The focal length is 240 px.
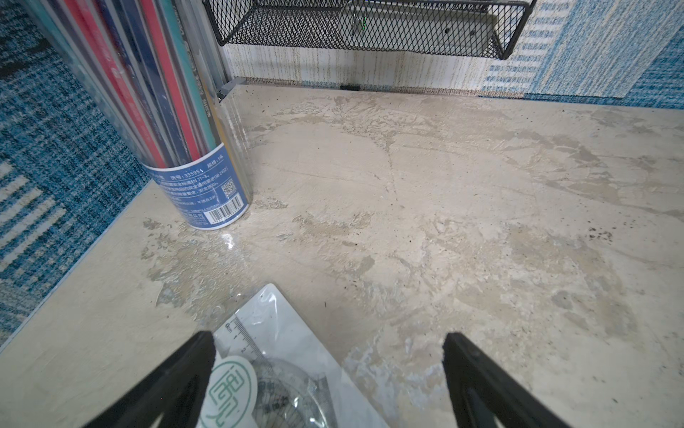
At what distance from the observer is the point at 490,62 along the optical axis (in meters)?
0.35

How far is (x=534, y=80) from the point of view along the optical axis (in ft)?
1.16

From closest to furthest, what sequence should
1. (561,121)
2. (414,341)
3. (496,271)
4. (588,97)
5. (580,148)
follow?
1. (414,341)
2. (496,271)
3. (580,148)
4. (561,121)
5. (588,97)

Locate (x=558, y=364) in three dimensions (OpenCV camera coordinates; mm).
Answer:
(135, 88, 144)

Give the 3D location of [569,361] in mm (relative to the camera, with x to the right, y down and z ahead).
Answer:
(143, 87, 145)

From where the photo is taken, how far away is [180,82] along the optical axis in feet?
0.45

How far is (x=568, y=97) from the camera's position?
0.35m

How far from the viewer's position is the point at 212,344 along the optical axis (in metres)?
0.09

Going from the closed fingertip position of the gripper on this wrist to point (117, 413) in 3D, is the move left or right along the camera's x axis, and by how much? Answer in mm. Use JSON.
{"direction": "left", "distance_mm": 52}

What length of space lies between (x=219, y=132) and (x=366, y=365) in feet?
0.58

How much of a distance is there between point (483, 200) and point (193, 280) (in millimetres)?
260

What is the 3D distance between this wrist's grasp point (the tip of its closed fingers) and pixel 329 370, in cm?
6.3

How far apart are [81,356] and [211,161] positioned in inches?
5.78

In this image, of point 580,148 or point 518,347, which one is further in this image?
point 580,148

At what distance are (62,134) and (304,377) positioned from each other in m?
0.31

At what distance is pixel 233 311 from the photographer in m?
0.17

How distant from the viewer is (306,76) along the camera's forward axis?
15.24 inches

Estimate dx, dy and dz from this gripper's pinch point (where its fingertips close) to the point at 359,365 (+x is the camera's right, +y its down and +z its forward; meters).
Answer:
(0.015, 0.040, 0.052)

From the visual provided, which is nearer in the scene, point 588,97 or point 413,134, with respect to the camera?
point 413,134

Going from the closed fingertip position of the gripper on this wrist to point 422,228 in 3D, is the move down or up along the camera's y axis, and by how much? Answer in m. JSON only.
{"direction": "up", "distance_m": 0.035}

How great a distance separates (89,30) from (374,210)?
0.20 m

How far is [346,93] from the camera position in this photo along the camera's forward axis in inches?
14.20

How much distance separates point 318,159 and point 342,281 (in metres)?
0.14

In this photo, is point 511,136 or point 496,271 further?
point 511,136

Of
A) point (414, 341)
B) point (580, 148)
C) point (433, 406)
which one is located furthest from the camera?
point (580, 148)

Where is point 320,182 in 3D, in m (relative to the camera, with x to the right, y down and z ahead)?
(-0.015, -0.025, 0.246)

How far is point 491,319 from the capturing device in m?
0.16
